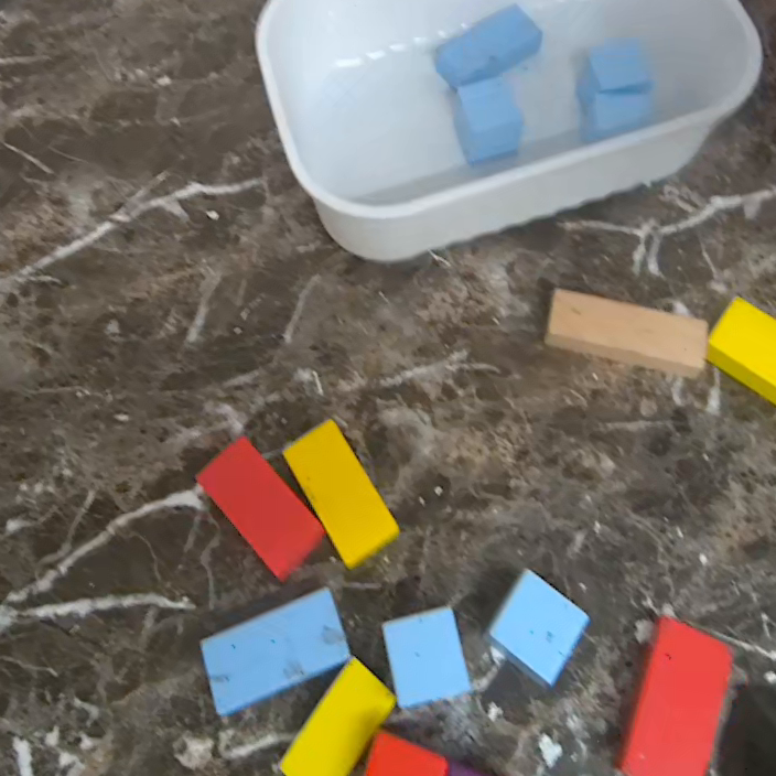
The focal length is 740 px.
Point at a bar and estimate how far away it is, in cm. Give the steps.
Pixel: (272, 651)
Endpoints: (209, 680), (341, 624)
Apparent size = √((341 − 209)² + (680 − 624)²) = 143 px
Real size ≈ 6.0 cm
Depth = focal length × real size / apparent size = 740 × 6.0 / 143 = 31.0 cm
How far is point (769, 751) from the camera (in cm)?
8.5
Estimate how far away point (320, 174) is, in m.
0.433
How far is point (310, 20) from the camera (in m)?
0.433
